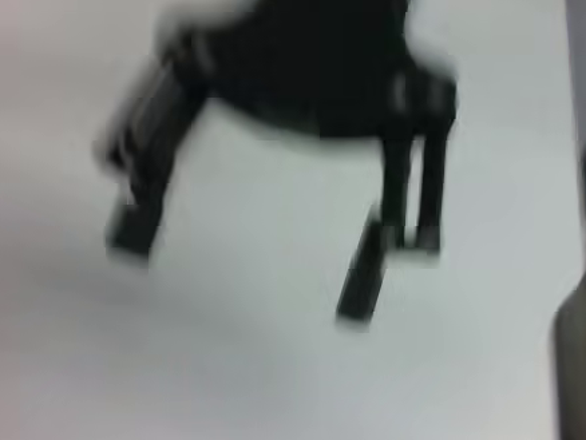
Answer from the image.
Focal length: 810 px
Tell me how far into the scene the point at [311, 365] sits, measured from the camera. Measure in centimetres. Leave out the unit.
40.0
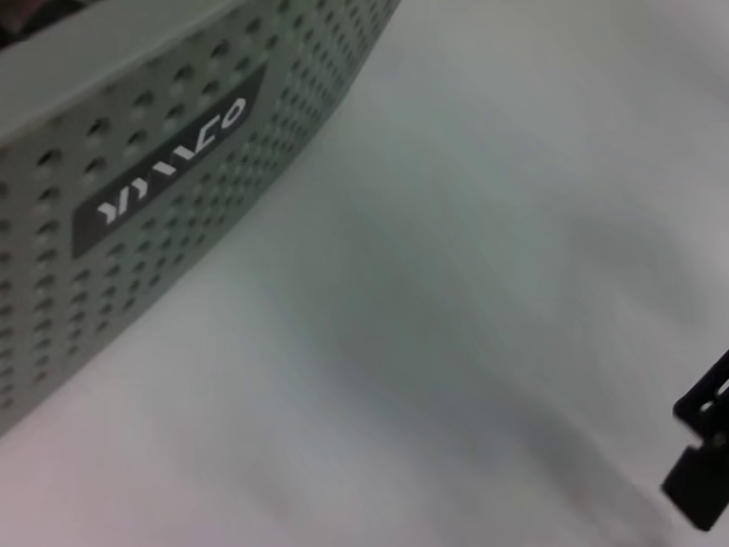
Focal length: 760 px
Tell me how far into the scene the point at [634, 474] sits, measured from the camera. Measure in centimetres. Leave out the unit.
30.0
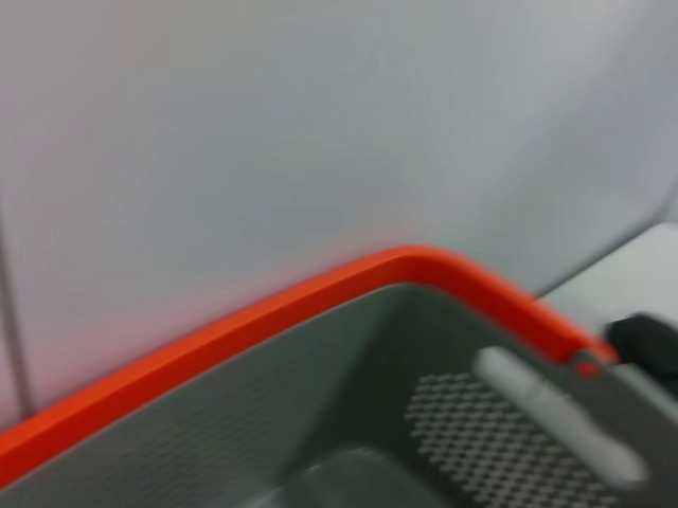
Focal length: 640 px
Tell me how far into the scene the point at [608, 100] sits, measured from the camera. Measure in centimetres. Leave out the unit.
49.4
